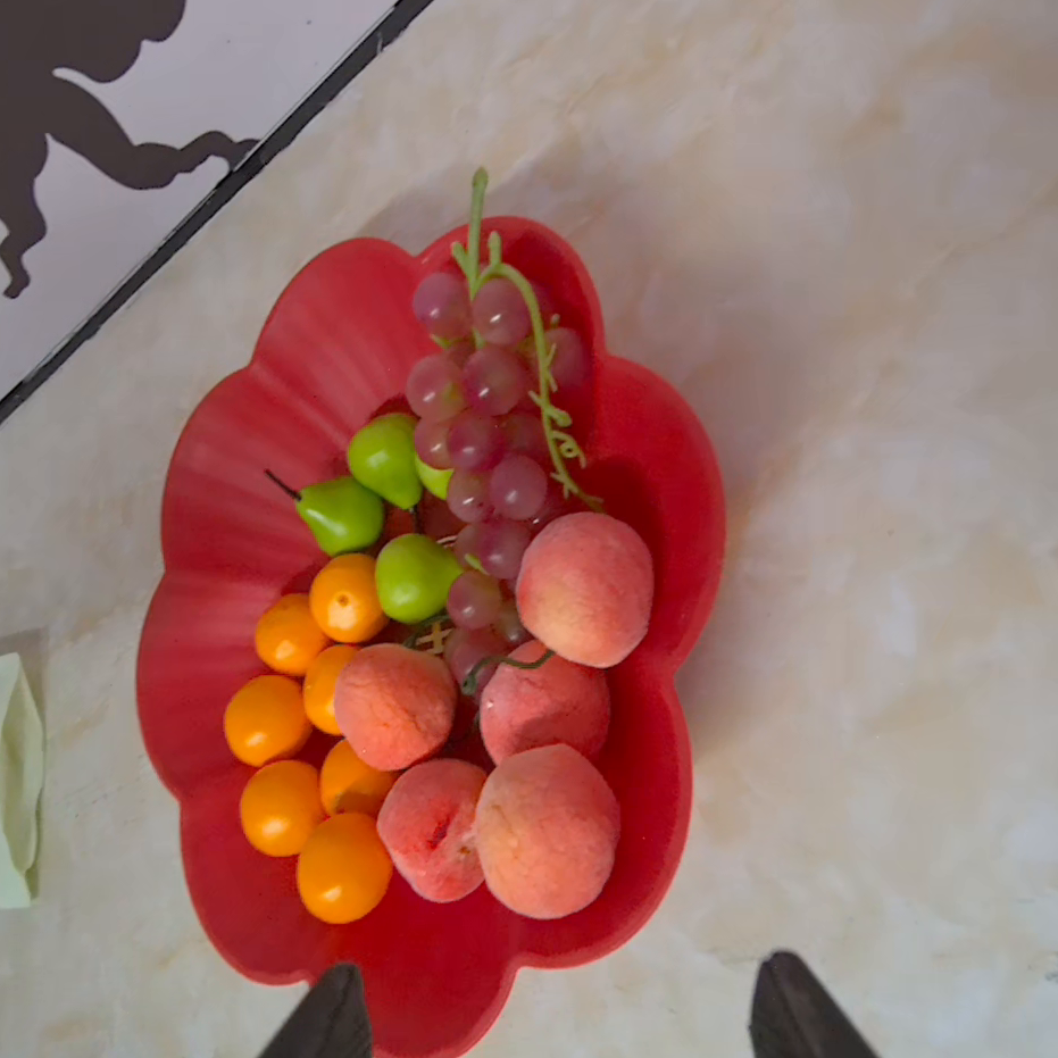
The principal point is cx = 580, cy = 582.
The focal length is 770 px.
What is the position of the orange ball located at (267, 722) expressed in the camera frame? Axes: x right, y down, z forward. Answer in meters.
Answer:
(-0.114, 0.057, 0.296)
